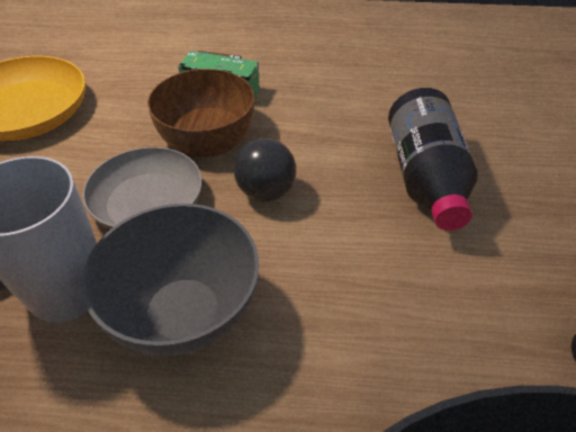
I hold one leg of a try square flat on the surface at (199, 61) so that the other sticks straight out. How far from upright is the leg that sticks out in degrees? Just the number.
0
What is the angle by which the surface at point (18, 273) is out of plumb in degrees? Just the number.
2
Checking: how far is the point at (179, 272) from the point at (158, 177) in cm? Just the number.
12.2
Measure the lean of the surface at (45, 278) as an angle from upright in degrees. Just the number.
2
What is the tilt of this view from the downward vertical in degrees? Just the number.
42
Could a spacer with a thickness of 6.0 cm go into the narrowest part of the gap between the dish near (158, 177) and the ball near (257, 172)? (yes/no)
no
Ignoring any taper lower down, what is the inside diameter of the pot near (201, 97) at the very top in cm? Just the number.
10.2
